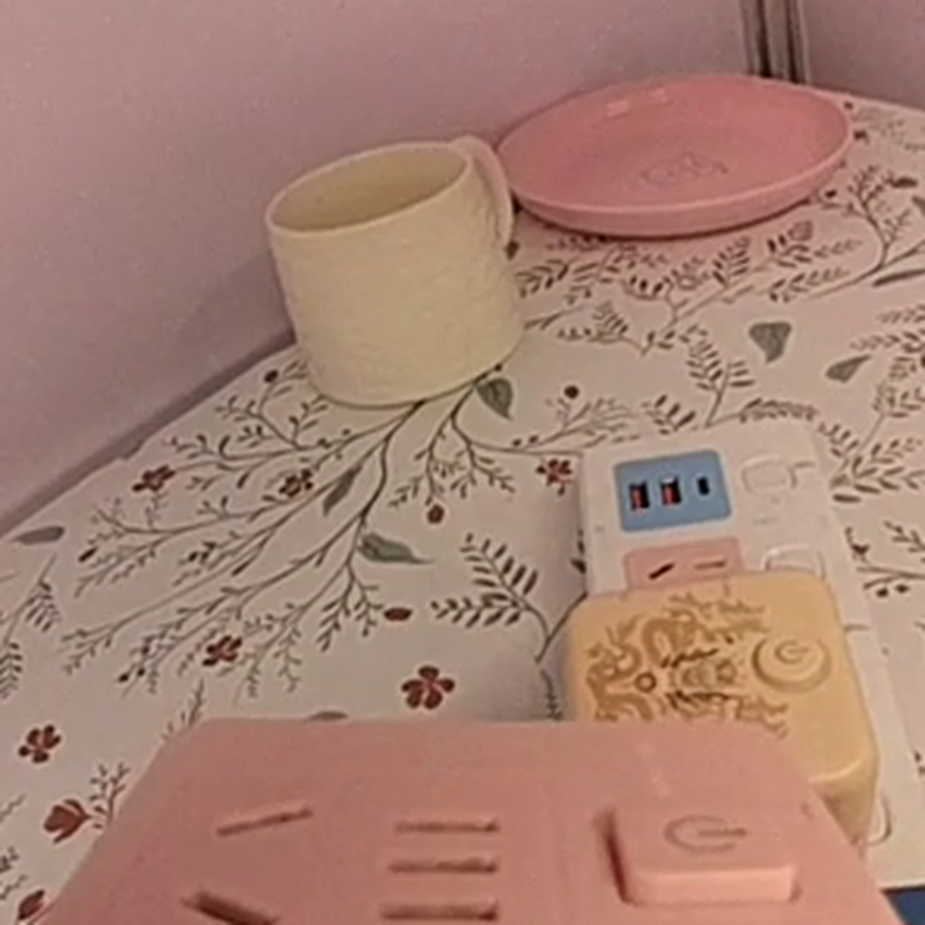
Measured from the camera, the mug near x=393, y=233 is 39.4 cm away.
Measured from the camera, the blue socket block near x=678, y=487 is 32.6 cm away.
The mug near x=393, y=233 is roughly 9.6 cm across.
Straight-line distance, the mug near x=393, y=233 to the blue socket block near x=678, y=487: 15.8 cm.
